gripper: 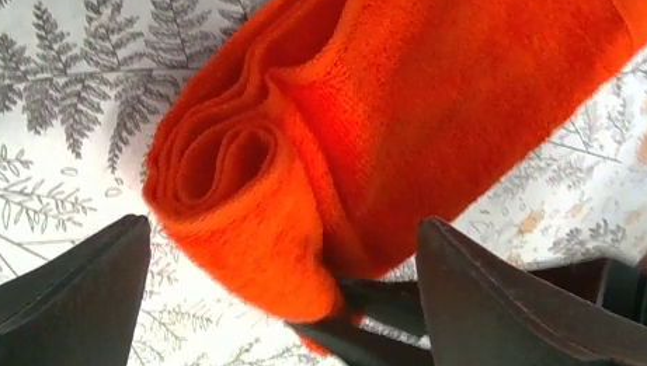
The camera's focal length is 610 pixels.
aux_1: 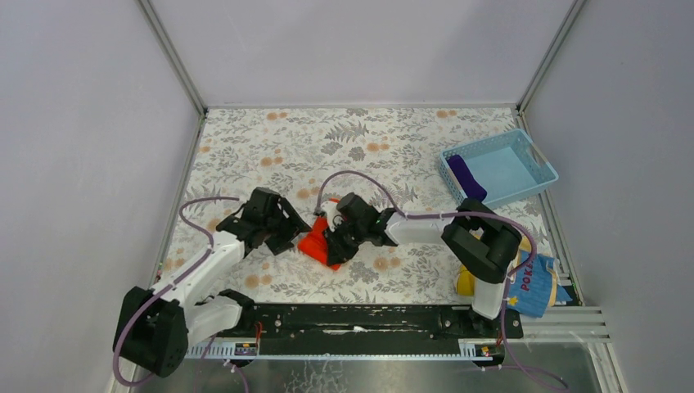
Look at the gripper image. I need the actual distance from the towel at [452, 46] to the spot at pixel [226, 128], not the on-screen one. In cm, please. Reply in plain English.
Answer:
A straight line from the towel at [452, 46] to the spot at pixel [226, 128] would be 9.5 centimetres long.
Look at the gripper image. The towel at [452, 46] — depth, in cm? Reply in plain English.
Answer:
The camera is separated from the towel at [452, 46] by 22.1 centimetres.
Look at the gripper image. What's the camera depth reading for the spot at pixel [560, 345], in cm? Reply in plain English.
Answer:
The depth at the spot at pixel [560, 345] is 7.6 centimetres.
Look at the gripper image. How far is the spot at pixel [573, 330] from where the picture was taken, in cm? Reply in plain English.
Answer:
The image puts the spot at pixel [573, 330] at a depth of 8.2 centimetres.
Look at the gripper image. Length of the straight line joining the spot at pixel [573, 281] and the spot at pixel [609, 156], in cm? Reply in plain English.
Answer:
The distance from the spot at pixel [573, 281] to the spot at pixel [609, 156] is 22.6 centimetres.
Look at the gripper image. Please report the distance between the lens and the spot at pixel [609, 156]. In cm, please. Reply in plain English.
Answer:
From where the picture was taken, the spot at pixel [609, 156] is about 37.8 centimetres away.
